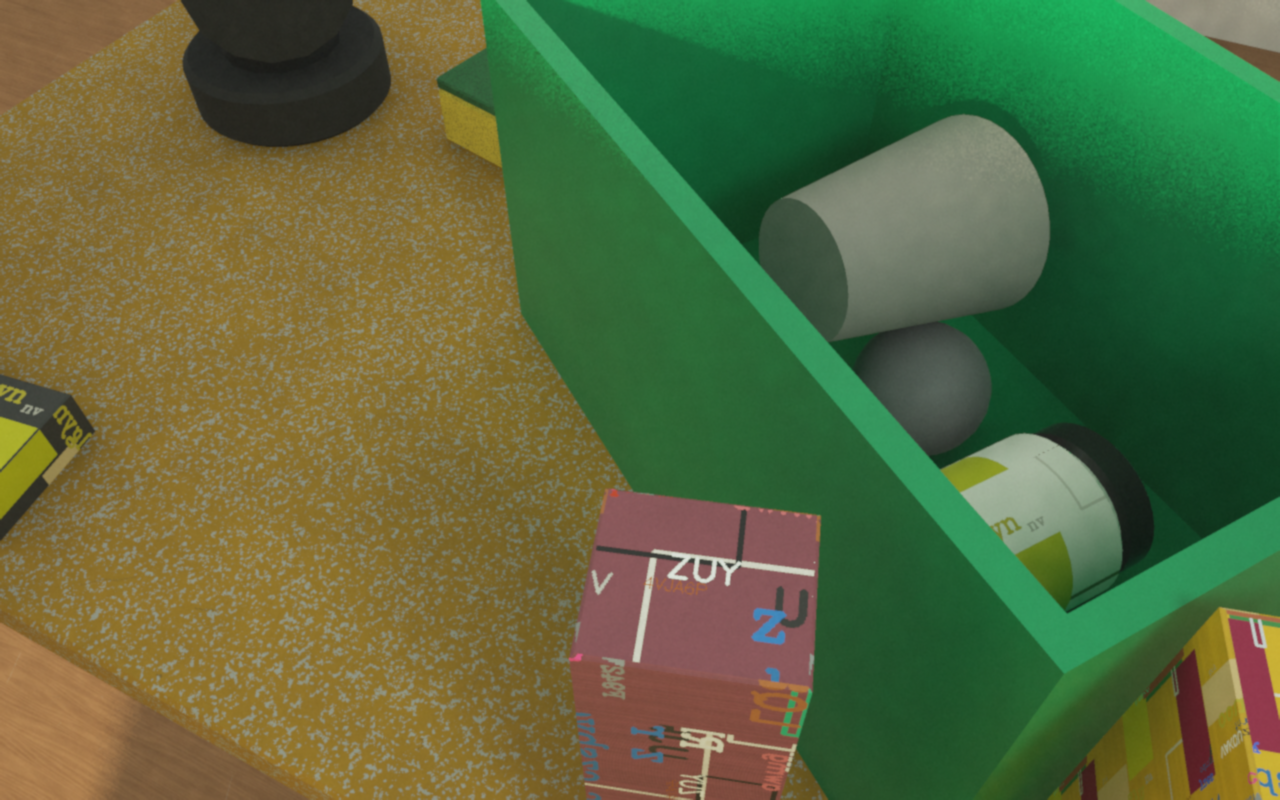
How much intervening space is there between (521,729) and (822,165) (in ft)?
1.013

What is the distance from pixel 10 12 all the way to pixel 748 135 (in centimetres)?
267.6

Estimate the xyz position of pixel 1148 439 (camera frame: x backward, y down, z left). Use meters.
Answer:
(-0.415, 0.016, -0.208)

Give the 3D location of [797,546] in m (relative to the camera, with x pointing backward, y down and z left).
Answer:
(-0.200, 0.029, -0.031)

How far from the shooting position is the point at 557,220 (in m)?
0.384

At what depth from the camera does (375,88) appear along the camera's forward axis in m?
0.591

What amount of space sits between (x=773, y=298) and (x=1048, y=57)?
0.207m

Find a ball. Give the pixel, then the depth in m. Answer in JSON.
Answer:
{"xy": [928, 382], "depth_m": 0.395}

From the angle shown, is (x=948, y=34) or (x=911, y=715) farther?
(x=948, y=34)

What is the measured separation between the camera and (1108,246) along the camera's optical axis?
39.7 cm

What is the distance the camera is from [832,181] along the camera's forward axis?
1.241 ft

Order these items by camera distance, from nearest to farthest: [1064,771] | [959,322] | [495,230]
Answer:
[1064,771]
[959,322]
[495,230]

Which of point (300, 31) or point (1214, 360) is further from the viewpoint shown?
point (300, 31)

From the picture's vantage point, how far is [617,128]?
0.307m

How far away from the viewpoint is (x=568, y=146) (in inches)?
13.46

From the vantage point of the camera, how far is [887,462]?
22.6cm

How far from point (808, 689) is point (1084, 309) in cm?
29.8

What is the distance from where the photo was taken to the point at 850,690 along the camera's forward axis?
0.293 m
